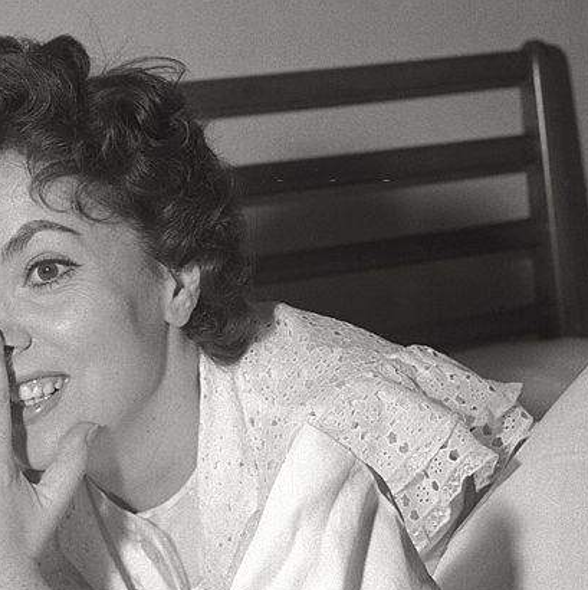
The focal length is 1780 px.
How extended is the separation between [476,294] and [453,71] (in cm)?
39

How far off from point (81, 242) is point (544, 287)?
5.29 ft

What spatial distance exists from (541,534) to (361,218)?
1.70m

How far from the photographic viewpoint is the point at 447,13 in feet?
9.43

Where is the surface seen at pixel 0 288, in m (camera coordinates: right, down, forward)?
(-0.22, -0.01, 1.35)

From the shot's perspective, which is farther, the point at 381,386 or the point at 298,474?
the point at 381,386

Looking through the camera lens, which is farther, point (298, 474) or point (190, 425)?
point (190, 425)

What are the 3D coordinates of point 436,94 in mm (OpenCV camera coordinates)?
(226, -318, 2806)

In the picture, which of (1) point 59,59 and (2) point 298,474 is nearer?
(2) point 298,474

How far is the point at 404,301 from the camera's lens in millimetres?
2906

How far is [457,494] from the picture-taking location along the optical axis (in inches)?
52.8

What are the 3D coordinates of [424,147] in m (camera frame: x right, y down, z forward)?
(0.20, -0.23, 2.77)

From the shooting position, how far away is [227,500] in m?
1.48

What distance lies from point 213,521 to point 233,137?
1317mm

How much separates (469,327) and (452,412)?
139 centimetres

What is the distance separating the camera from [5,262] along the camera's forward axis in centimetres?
135

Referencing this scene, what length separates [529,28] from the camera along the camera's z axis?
9.70 feet

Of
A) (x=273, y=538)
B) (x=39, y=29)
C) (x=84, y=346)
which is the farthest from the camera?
(x=39, y=29)

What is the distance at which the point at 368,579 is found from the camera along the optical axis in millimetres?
875

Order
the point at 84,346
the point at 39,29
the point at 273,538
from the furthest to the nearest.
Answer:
the point at 39,29 > the point at 84,346 > the point at 273,538

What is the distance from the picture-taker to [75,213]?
4.48 ft

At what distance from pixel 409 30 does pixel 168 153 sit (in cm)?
149

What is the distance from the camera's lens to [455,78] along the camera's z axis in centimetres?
281
